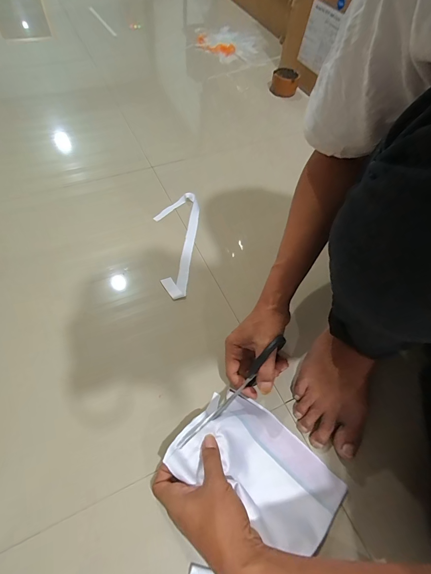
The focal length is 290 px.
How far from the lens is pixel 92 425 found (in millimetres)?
417

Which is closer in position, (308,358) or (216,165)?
(308,358)

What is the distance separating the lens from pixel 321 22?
0.807 meters

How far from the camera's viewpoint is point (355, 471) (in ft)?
1.404

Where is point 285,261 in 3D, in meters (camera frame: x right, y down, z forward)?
(0.100, -0.037, 0.435)

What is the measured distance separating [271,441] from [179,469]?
0.143 m

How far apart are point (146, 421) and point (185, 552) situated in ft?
0.513

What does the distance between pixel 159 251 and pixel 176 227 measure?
0.067m

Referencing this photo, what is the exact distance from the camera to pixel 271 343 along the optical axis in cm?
40.1

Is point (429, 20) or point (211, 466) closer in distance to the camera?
point (429, 20)

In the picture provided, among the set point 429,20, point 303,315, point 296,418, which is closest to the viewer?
point 429,20

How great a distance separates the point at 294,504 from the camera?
395 millimetres

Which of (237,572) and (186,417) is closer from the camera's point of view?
(237,572)

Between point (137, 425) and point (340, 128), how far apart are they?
0.472m

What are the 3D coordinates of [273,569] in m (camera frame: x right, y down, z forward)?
(0.049, 0.246, 0.262)

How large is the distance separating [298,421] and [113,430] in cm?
27.2

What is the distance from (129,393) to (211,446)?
0.479 ft

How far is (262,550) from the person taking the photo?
11.19 inches

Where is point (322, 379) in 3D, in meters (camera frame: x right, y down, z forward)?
(0.163, 0.142, 0.460)

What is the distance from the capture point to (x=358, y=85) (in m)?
0.291

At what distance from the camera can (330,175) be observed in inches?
16.15

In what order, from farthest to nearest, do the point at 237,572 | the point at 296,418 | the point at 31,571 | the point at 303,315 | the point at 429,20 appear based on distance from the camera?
the point at 303,315
the point at 296,418
the point at 31,571
the point at 237,572
the point at 429,20

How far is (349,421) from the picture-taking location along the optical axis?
0.430 meters
